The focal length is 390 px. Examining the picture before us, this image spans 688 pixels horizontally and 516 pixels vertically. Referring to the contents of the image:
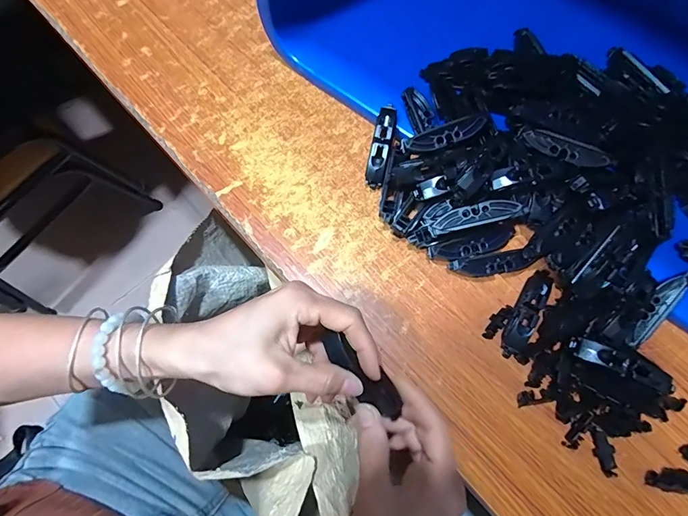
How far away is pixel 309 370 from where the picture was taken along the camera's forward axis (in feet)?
0.738

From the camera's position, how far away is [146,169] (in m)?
1.049

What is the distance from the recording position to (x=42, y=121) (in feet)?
1.942

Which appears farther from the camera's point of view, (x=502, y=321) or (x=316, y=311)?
(x=502, y=321)

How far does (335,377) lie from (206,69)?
347mm

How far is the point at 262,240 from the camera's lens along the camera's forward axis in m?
0.353

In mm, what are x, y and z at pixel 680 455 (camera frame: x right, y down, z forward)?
(267, 157, 310)

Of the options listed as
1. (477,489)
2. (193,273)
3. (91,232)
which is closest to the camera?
(477,489)

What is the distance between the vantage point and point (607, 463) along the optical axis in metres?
0.300

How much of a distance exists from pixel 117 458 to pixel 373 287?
0.978ft

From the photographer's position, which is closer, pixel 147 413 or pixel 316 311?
pixel 316 311

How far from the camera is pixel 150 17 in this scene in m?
0.424

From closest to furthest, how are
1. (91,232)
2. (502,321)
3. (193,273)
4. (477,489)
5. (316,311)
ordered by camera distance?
(316,311) < (477,489) < (502,321) < (193,273) < (91,232)

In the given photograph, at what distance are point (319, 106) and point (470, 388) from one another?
303mm

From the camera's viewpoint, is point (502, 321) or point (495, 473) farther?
point (502, 321)

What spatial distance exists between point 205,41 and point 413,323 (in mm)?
364

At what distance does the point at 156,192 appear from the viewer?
1017 mm

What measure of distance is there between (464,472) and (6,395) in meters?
0.333

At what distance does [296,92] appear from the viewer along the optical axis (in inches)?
15.92

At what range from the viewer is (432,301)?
343 millimetres

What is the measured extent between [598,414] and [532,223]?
164mm

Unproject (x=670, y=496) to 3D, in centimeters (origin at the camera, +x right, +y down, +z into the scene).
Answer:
(25.0, 18.2, 29.9)

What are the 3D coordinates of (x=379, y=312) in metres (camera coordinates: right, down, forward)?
(0.031, 0.047, 0.339)
